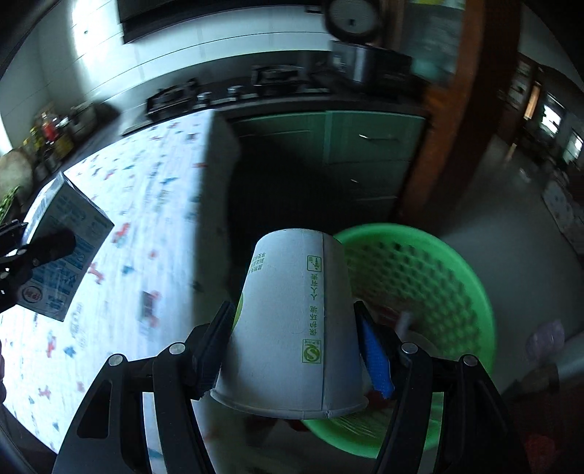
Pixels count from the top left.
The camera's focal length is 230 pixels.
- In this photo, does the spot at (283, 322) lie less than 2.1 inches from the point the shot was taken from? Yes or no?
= No
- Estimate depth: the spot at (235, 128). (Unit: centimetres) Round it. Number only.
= 59
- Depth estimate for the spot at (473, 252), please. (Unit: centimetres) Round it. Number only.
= 114
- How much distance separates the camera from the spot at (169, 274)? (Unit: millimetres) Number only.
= 222
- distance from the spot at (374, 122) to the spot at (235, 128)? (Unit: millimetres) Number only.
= 458
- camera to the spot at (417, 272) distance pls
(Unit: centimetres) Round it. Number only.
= 30
